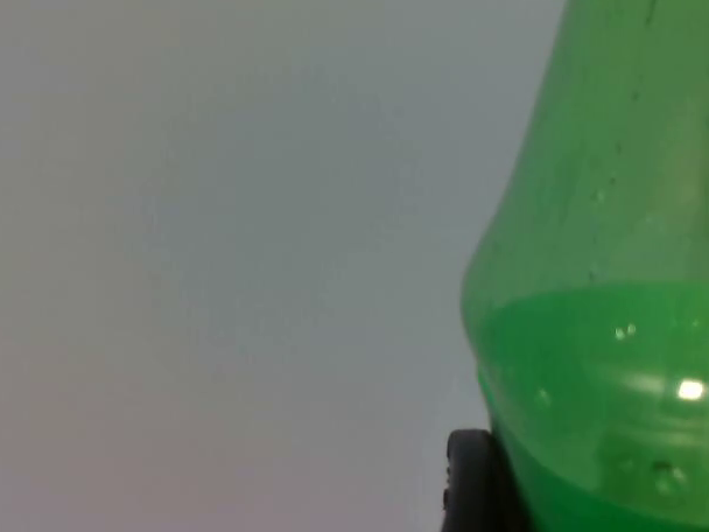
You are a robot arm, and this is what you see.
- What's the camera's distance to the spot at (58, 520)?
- Roughly 235 millimeters.
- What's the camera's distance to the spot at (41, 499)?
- Roughly 230 millimeters.
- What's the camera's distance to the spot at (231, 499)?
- Roughly 274 millimeters.
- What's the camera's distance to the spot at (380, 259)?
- Roughly 318 millimeters.
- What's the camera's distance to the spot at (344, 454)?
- Roughly 318 millimeters.
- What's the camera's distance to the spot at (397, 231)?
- Roughly 323 millimeters.
